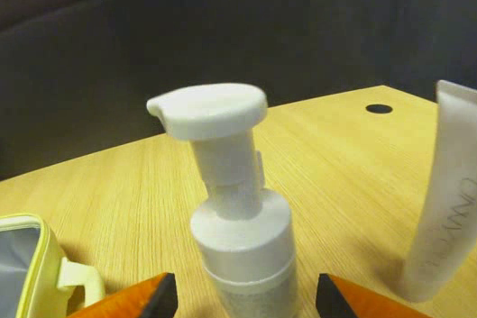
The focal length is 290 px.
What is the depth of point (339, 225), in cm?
29.2
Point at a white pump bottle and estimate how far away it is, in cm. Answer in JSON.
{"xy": [211, 114], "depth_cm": 8.1}
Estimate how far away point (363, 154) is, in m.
0.411
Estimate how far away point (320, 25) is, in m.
0.527
